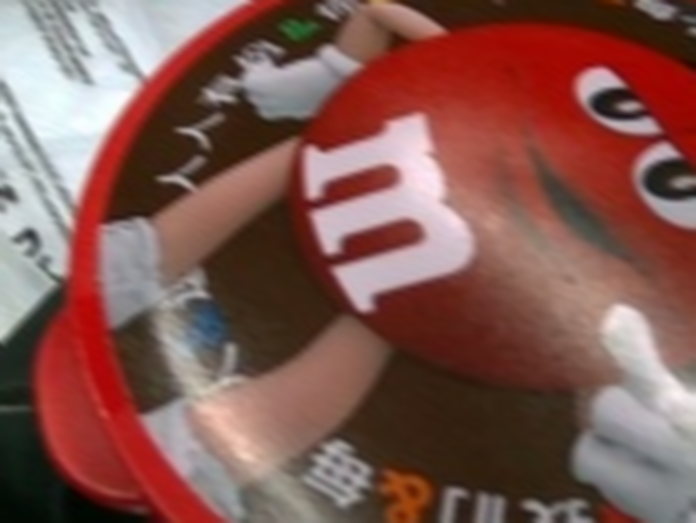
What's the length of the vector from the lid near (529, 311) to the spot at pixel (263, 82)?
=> about 33 mm
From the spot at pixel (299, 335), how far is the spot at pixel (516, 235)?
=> about 19 mm
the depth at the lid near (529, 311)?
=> about 67 mm
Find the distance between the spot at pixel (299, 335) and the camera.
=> about 67 mm
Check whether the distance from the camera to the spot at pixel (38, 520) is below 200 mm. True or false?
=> true
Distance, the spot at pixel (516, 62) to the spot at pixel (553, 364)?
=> about 31 mm
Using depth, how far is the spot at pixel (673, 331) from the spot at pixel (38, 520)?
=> about 52 mm
